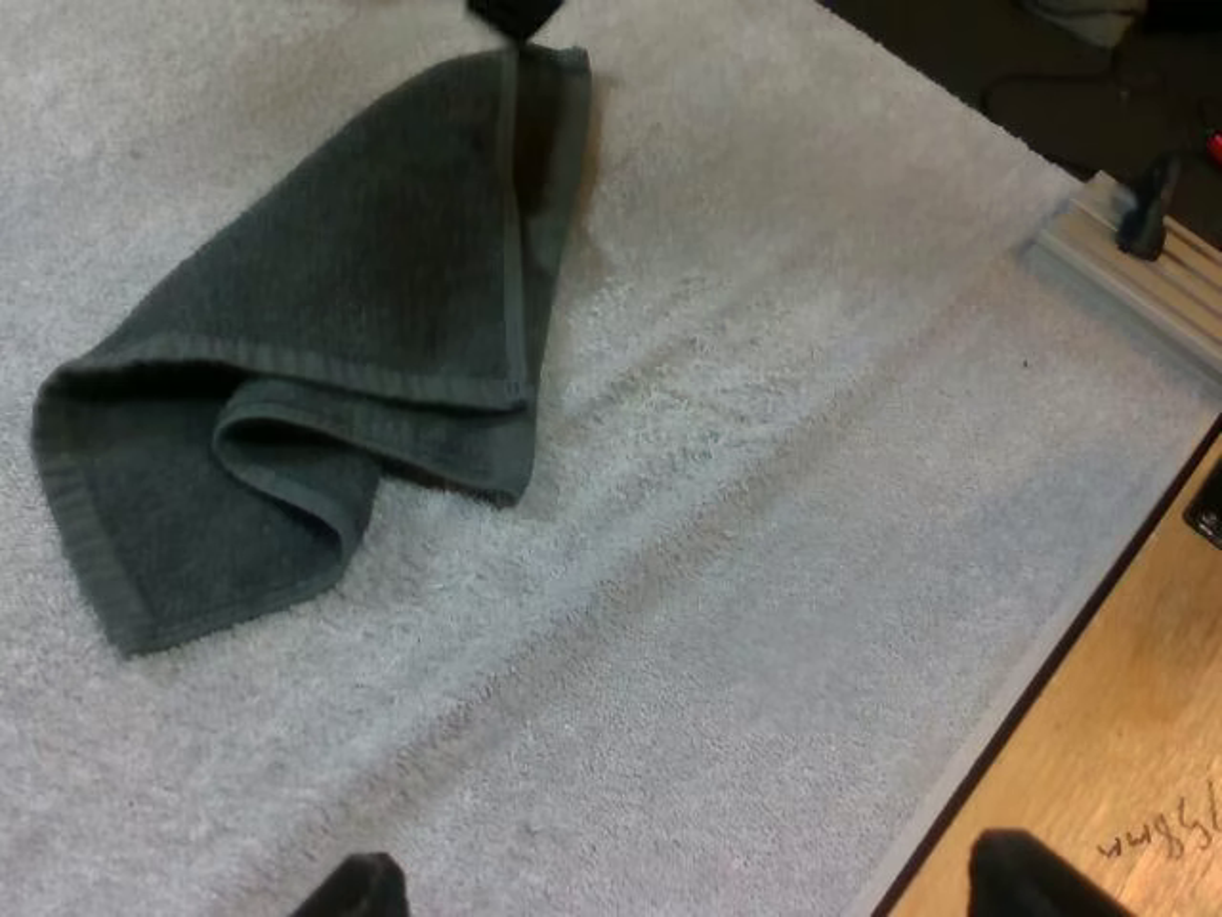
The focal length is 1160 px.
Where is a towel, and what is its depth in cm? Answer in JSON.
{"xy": [354, 333], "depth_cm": 42.1}
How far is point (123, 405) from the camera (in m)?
0.403
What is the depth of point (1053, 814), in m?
0.405
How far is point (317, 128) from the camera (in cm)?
50.0
